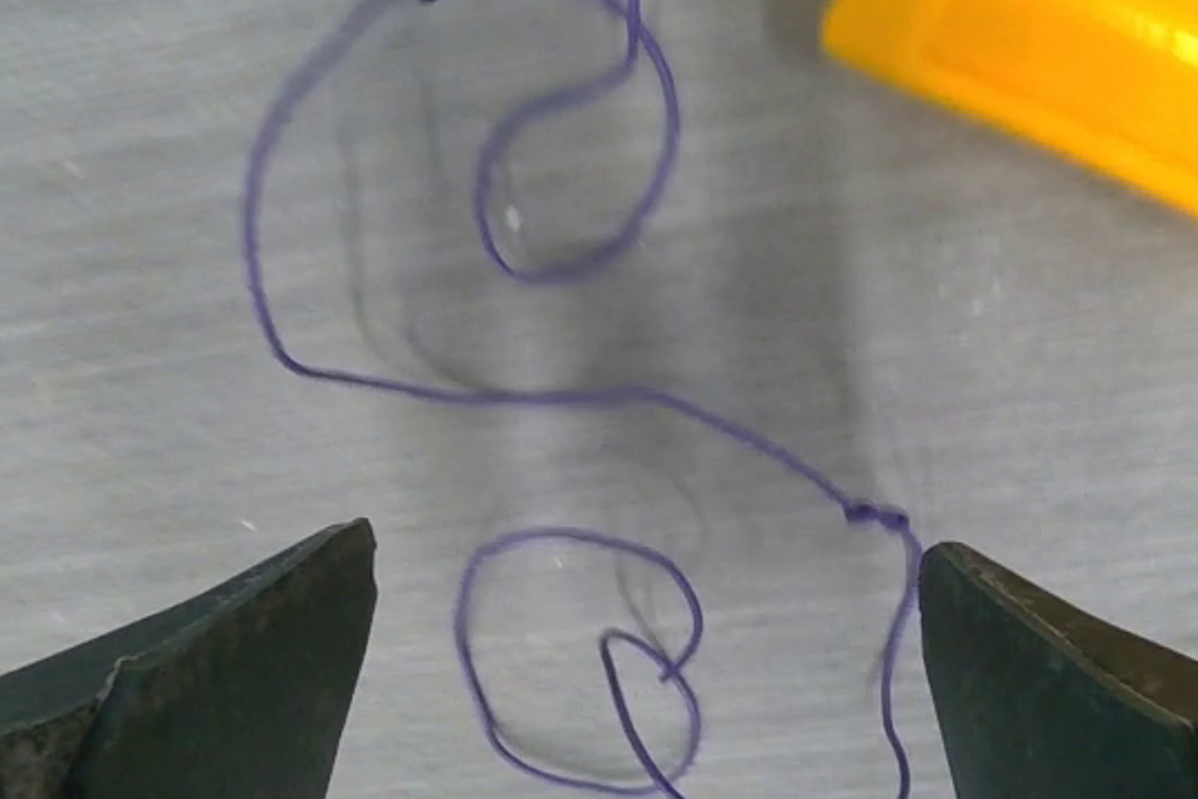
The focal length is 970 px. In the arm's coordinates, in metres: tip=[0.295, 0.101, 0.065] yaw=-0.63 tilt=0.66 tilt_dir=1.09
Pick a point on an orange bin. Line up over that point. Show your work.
Orange bin: pixel (1047, 21)
Where the gripper would land: (677, 468)
Error right in the image ≈ 0.057 m
Error up in the image ≈ 0.078 m
Image right, in the arm's axes = (cos(yaw), sin(yaw)) = (cos(-0.63), sin(-0.63)) = (0.808, -0.589)
Image up, in the arm's axes = (-sin(yaw), cos(yaw)) = (0.589, 0.808)
Move = error right × image right + error up × image up = 0.057 × (0.808, -0.589) + 0.078 × (0.589, 0.808) = (0.092, 0.029) m
New position = tip + move = (0.295, 0.101) + (0.092, 0.029) = (0.387, 0.130) m
Distance to move = √(0.092² + 0.029²) = 0.096 m
Lined up before moving (within 0.02 m)? 0.096 ≥ 0.02, so no
